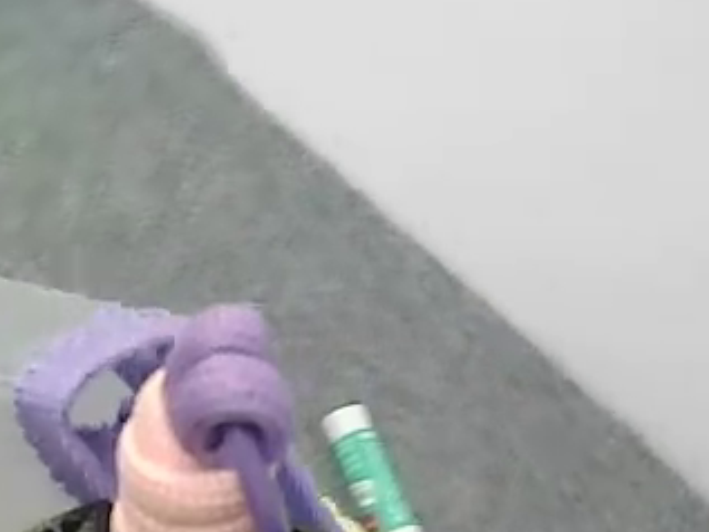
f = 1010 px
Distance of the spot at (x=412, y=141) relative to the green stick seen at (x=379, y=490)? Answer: roughly 18.0 centimetres
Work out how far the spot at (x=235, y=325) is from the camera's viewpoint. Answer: roughly 11.4 centimetres
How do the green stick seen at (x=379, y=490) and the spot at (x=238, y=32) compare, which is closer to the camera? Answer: the green stick seen at (x=379, y=490)
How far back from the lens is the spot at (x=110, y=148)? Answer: roughly 52.8 centimetres
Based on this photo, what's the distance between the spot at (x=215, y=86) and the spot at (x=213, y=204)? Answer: roughly 8.8 centimetres
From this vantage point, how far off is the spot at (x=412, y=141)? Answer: roughly 52.3 centimetres
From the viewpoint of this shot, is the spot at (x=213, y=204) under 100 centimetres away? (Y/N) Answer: Y
